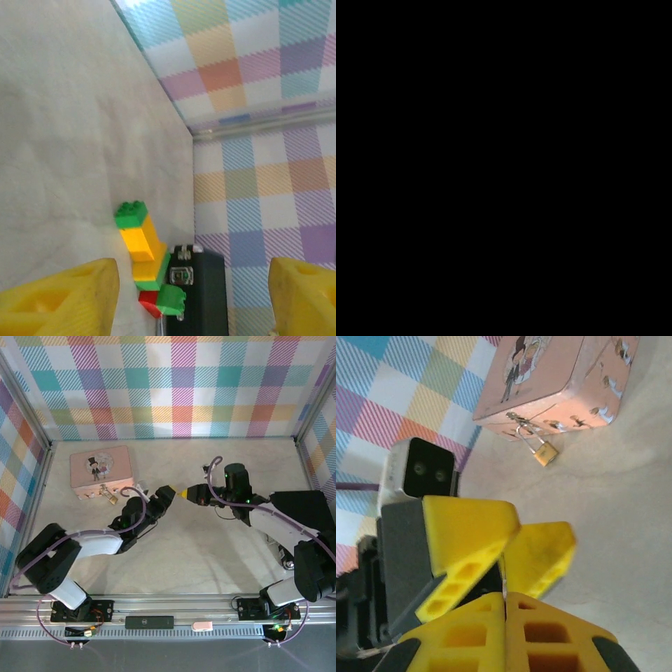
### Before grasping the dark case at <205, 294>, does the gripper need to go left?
No.

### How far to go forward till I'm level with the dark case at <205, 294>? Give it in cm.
About 24.8 centimetres.

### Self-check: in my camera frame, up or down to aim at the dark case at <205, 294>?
Down.

